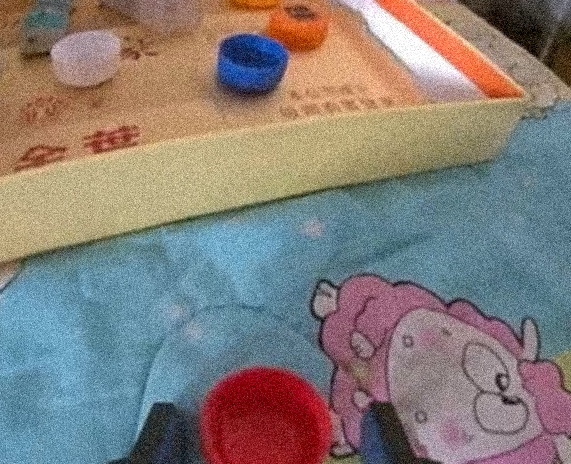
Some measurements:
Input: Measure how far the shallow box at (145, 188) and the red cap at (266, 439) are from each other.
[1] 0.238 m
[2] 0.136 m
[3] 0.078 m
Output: 3
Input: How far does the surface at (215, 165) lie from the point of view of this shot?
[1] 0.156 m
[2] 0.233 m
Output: 1
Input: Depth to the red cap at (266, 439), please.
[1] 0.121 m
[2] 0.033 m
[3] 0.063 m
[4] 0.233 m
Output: 1
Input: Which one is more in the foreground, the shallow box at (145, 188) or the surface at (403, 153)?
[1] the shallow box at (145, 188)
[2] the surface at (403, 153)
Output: 1
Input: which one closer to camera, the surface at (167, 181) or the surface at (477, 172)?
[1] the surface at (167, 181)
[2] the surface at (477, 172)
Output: 1
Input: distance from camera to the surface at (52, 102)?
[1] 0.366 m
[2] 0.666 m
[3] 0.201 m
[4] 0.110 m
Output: 3
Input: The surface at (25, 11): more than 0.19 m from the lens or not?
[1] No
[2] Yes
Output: 2
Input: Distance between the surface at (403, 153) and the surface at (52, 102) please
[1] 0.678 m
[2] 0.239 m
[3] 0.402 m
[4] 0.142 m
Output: 4
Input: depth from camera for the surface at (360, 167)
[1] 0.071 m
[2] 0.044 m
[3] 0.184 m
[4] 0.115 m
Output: 3
